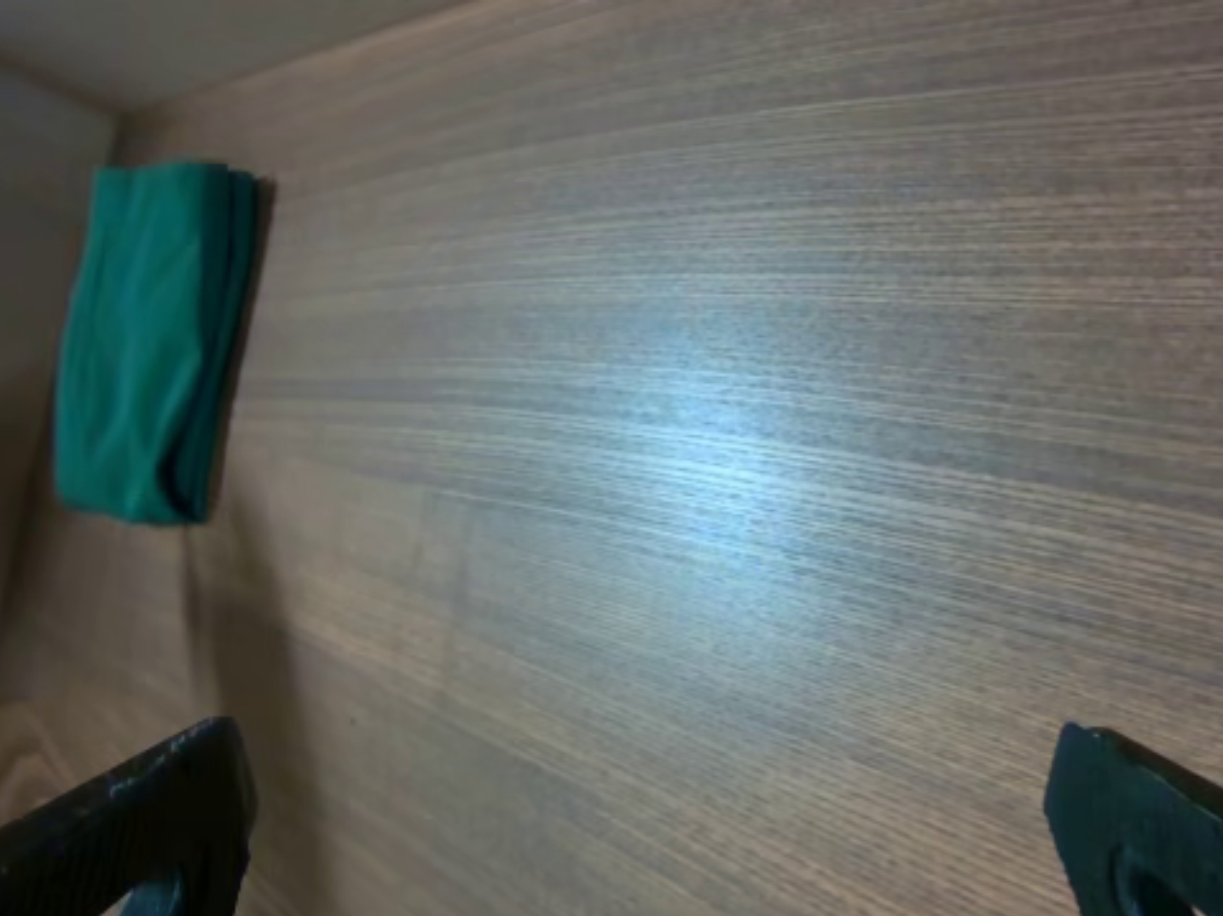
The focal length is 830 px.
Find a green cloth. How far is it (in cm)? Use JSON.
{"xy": [170, 254], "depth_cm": 56.7}
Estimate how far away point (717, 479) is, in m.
0.322
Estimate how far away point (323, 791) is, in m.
0.439
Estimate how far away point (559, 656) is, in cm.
35.5
